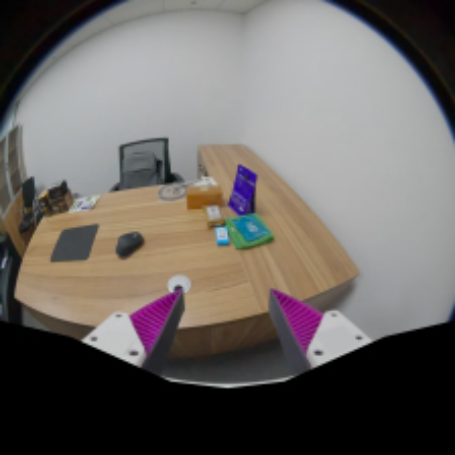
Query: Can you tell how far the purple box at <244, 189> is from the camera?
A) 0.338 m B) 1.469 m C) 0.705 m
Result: C
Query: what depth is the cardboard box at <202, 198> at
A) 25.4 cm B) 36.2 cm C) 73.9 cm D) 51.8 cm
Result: C
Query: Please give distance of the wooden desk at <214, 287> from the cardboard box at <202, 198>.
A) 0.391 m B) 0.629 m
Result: A
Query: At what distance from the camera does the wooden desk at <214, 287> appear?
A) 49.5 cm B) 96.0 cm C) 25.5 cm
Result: A
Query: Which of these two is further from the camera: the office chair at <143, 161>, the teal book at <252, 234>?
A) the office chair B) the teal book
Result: A
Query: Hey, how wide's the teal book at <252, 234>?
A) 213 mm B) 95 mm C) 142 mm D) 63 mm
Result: C
